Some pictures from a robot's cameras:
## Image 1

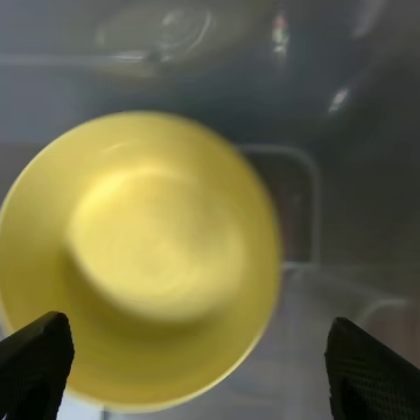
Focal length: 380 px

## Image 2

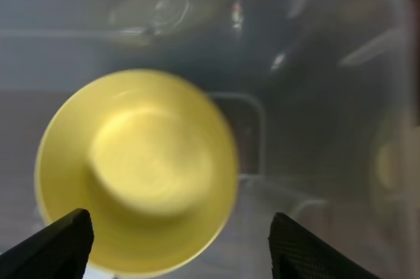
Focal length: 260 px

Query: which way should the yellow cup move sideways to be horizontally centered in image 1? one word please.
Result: Right.
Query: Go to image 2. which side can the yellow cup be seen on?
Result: Left.
